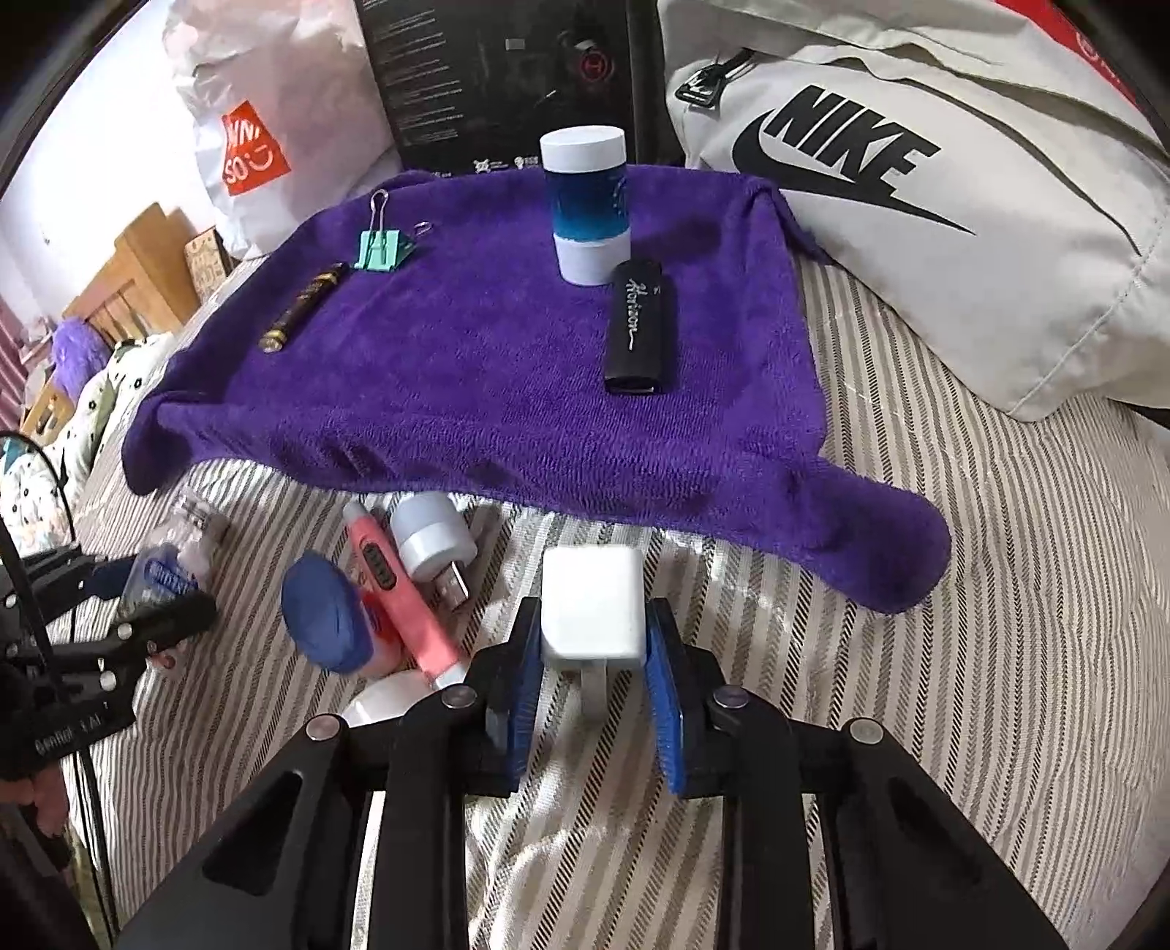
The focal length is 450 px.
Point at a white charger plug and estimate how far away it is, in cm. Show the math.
Location: (592, 602)
Opposite edges: (542, 633), (645, 631)
Span in pixels = √((645 - 542)² + (633 - 631)²) = 103 px
Real span ≈ 2.4 cm
Depth = focal length × real span / span in pixels = 450 × 2.4 / 103 = 10.5 cm
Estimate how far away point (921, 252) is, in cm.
13.5
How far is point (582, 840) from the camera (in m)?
0.094
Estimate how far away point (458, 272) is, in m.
0.215
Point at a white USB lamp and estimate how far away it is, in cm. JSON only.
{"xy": [432, 549], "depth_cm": 11.8}
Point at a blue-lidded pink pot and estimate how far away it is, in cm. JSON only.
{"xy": [329, 610], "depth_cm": 9.8}
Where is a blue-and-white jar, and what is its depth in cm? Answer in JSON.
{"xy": [585, 213], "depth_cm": 16.2}
